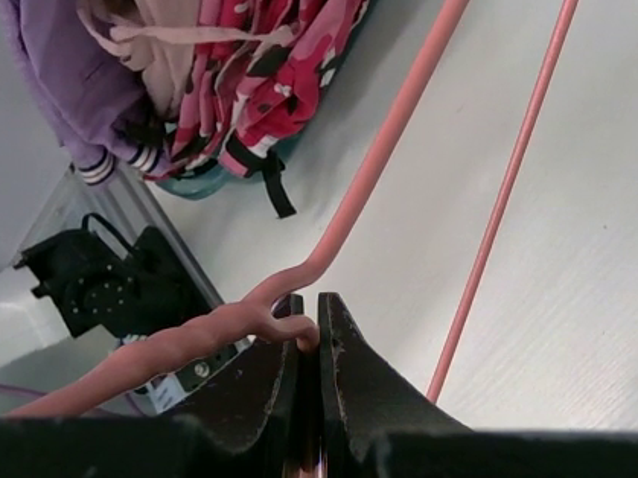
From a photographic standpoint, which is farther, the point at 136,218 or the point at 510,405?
the point at 136,218

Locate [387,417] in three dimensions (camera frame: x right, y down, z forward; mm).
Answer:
(9, 23, 76)

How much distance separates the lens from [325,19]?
1.277 feet

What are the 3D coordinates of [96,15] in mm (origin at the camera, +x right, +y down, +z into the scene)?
(-152, -153, 405)

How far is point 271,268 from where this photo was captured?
0.552m

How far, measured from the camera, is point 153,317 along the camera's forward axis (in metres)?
0.561

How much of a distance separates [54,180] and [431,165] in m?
0.559

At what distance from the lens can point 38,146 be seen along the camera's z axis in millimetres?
760

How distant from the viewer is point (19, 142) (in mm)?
741

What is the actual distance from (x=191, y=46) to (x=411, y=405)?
39.0cm

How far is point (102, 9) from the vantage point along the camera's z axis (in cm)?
40.3

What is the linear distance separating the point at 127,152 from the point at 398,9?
0.862 ft

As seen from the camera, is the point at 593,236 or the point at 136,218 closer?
the point at 593,236

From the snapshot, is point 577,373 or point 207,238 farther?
point 207,238

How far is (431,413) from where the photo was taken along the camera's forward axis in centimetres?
7.9

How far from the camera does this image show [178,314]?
58.4 centimetres

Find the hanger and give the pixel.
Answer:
(417,67)

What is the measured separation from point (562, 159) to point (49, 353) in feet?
2.144
